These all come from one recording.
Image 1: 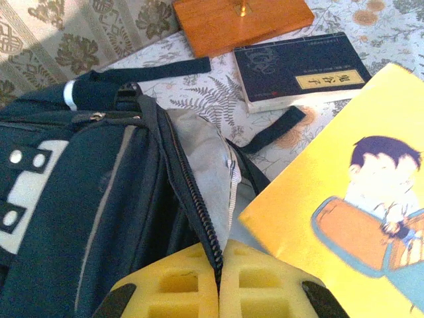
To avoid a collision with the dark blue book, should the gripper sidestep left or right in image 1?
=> left
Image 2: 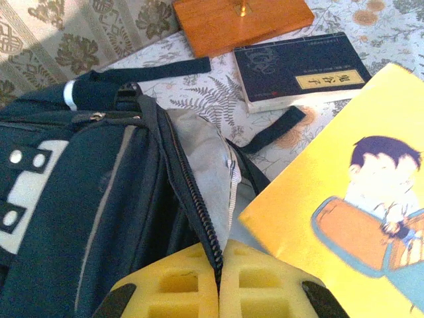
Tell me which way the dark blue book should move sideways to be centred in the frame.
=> left
